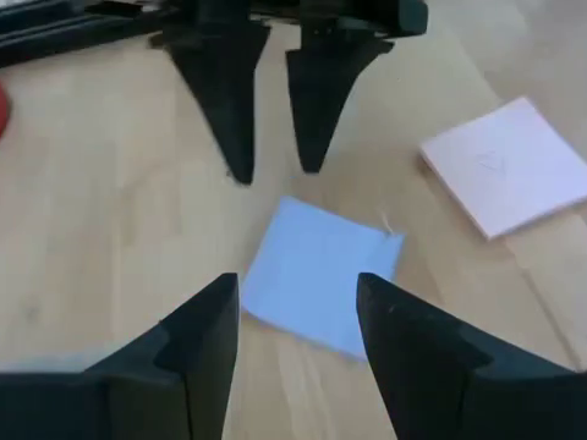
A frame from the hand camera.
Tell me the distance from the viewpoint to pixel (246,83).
About 7.0 inches.
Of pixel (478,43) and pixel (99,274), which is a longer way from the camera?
Pixel (478,43).
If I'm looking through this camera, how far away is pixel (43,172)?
About 11.4 inches.
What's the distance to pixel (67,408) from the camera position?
About 1.4 inches.
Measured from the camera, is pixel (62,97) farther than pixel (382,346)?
Yes.
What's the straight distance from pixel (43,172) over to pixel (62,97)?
About 3.4 inches.
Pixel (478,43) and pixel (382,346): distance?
About 12.3 inches.
